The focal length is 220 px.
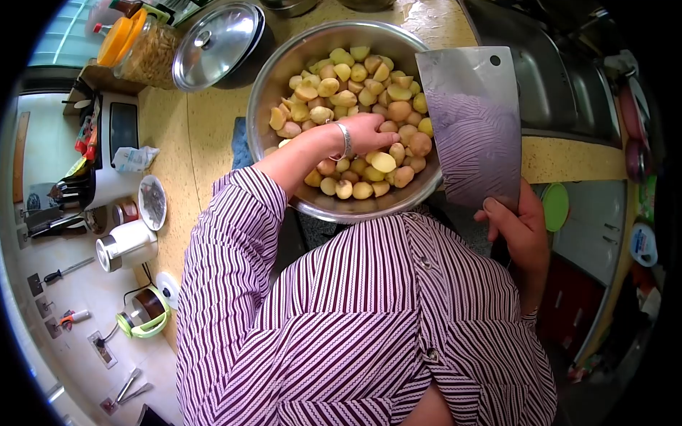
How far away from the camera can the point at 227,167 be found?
1.536 feet

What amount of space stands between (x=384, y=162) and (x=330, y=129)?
10.5cm

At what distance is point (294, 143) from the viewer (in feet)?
0.901

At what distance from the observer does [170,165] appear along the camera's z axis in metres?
0.491

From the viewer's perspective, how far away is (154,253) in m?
0.560

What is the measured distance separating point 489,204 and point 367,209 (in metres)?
0.209

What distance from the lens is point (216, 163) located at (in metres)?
0.469

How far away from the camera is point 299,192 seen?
1.251ft

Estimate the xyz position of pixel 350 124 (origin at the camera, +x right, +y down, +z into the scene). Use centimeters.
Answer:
(1.4, -12.5, 29.5)

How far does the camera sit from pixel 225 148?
461 millimetres

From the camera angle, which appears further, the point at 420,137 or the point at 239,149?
the point at 239,149

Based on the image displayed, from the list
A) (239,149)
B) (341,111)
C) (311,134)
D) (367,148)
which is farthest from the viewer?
(239,149)

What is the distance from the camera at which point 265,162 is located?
0.261m

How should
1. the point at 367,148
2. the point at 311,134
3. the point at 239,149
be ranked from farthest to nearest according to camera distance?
the point at 239,149, the point at 367,148, the point at 311,134

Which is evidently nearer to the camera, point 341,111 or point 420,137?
point 420,137

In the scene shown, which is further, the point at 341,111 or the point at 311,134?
the point at 341,111

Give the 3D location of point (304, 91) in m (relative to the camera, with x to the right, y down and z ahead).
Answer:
(-0.060, -0.204, 0.330)

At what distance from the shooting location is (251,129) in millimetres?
326

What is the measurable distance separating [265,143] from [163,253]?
0.569 meters

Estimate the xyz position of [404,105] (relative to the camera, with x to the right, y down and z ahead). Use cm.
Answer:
(10.4, -17.3, 32.1)

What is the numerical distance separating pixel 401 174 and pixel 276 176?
0.632ft

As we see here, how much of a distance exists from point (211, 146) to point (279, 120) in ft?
0.798

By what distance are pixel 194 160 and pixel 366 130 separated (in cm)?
45.3
